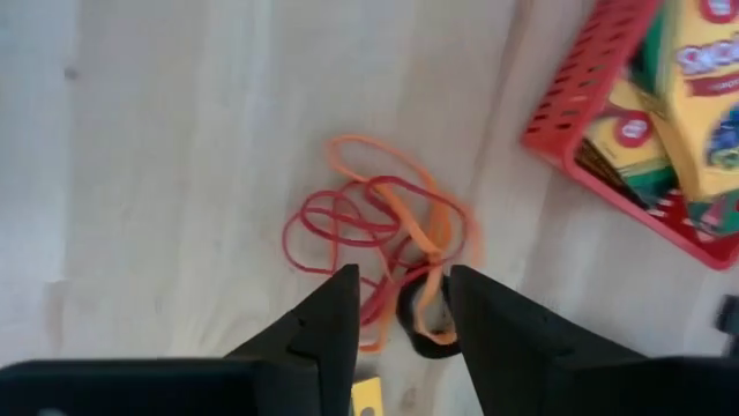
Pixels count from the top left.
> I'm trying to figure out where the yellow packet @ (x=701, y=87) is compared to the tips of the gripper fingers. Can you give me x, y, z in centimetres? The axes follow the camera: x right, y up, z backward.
(13.0, 7.2, -4.9)
